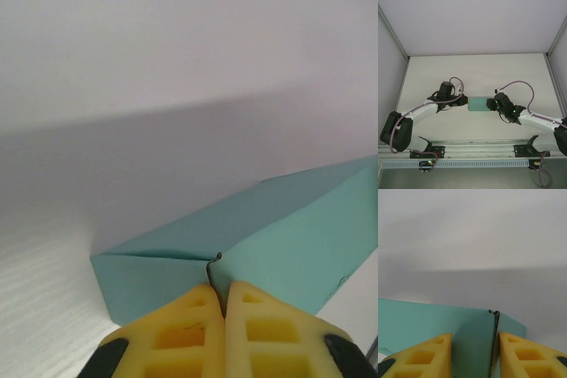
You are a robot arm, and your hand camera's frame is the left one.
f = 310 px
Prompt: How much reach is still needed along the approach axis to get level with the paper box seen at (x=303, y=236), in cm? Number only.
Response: 3.2

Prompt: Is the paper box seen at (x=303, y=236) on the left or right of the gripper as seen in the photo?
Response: right

